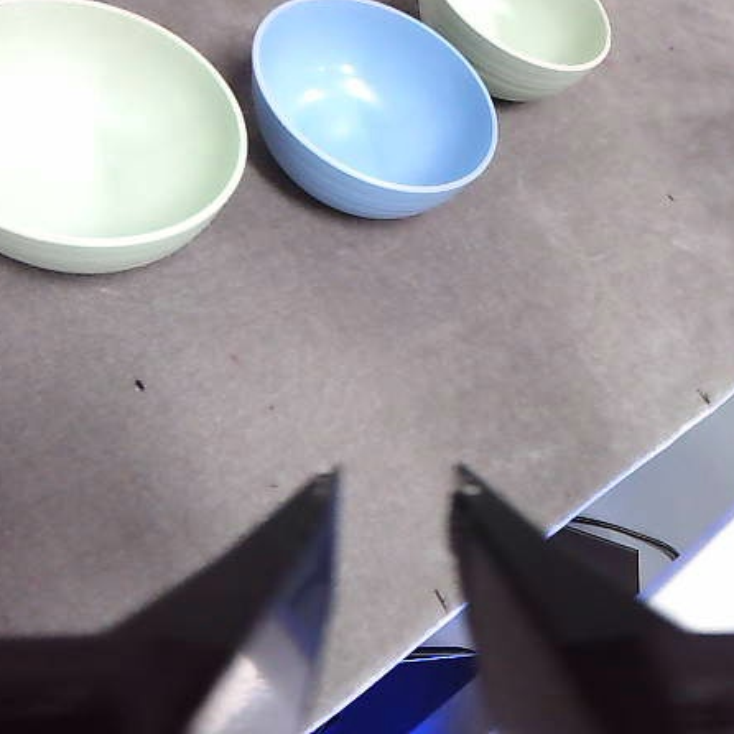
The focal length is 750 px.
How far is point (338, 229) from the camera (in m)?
0.41
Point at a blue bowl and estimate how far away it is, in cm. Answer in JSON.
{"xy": [377, 117], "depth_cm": 44.7}
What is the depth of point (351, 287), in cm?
39.0
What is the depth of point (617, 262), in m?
0.48
